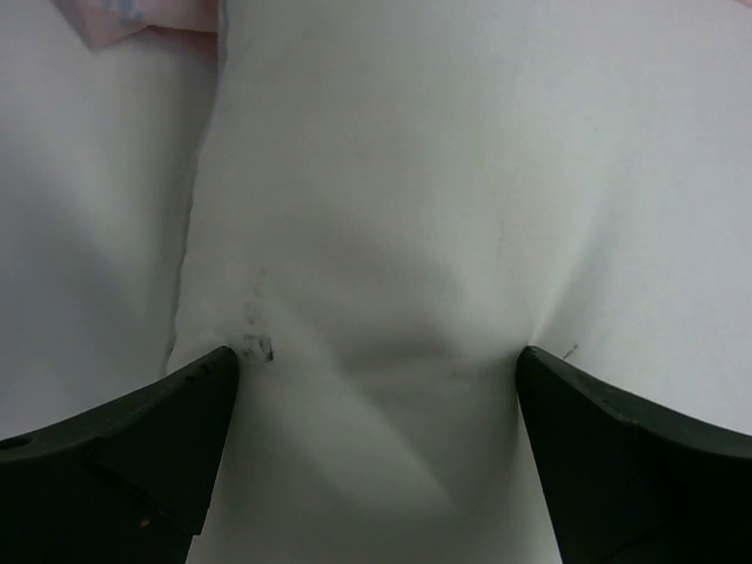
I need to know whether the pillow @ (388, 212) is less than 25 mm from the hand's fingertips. No
